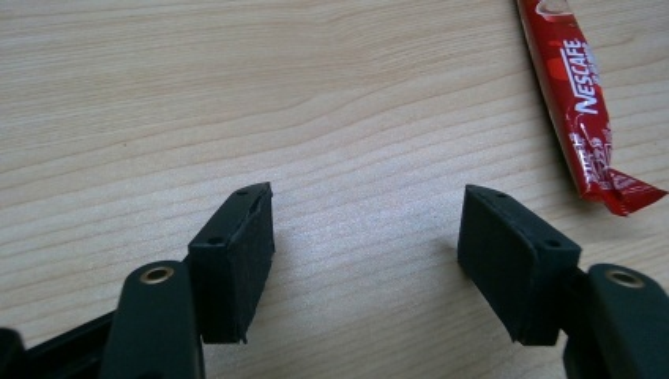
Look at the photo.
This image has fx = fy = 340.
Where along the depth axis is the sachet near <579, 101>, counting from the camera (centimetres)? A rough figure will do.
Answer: Roughly 12 cm from the viewpoint.
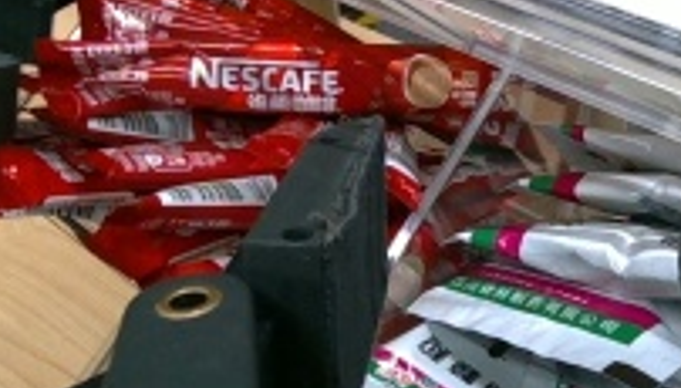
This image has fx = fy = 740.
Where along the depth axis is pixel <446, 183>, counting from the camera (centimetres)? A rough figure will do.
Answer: Roughly 17 cm from the viewpoint.
